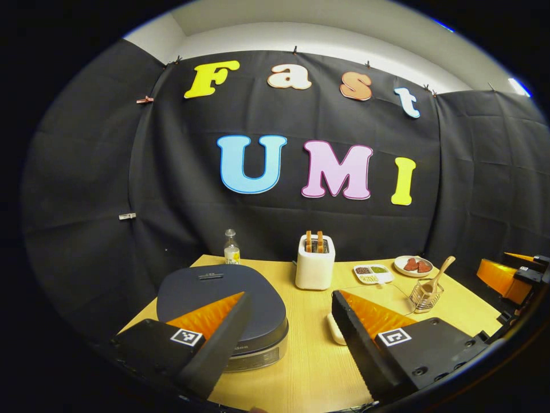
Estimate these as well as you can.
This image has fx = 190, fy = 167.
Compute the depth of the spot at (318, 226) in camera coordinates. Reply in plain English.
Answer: The spot at (318, 226) sits about 838 millimeters away.
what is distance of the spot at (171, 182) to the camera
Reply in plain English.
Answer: Close to 809 millimeters.
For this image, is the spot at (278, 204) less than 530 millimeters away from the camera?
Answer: No.
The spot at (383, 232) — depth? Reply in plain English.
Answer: Estimated at 818 millimeters.
